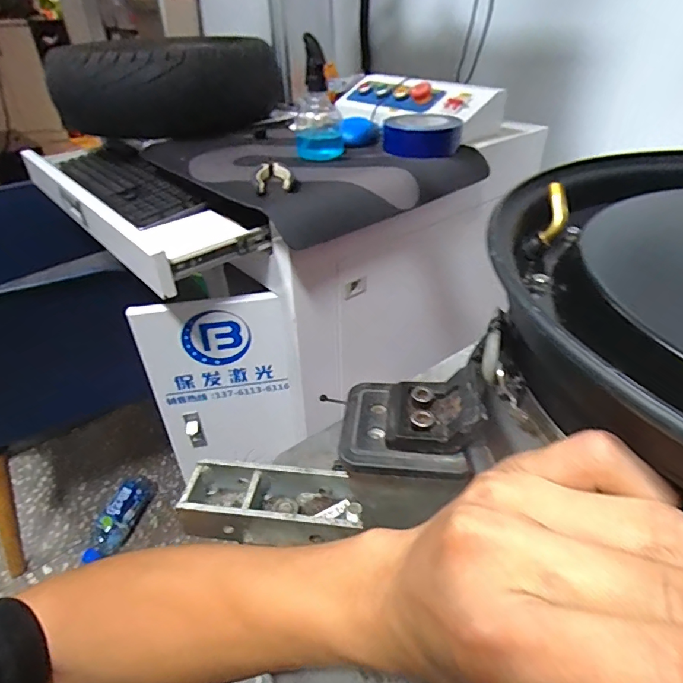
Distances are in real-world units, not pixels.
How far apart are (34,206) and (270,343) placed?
0.55 metres

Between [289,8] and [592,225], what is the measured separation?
1.21 metres

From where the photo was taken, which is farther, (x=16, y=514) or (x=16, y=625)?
(x=16, y=514)

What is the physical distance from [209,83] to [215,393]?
61.6 centimetres

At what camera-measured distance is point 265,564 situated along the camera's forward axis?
244 mm

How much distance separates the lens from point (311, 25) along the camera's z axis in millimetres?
1174

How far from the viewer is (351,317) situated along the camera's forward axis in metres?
0.75

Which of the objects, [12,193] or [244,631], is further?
[12,193]

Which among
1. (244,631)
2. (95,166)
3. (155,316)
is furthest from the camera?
(95,166)

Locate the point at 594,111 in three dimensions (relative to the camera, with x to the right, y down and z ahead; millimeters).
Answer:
(475, -433, 882)

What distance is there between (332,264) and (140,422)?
78.2cm

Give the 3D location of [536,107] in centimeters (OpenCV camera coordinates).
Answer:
(38.4, -46.0, 92.2)

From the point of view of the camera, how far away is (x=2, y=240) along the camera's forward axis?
883 mm

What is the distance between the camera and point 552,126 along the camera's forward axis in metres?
0.91

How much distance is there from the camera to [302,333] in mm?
727

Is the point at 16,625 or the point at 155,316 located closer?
the point at 16,625

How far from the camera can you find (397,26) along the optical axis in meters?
1.30

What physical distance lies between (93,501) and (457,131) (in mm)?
1044

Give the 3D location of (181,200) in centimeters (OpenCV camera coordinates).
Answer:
(-24.2, -21.3, 70.4)

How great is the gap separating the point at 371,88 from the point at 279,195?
56.5 centimetres

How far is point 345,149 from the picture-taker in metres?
0.78

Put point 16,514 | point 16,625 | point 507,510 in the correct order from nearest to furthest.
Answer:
point 507,510 → point 16,625 → point 16,514

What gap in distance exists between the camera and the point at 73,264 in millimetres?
969
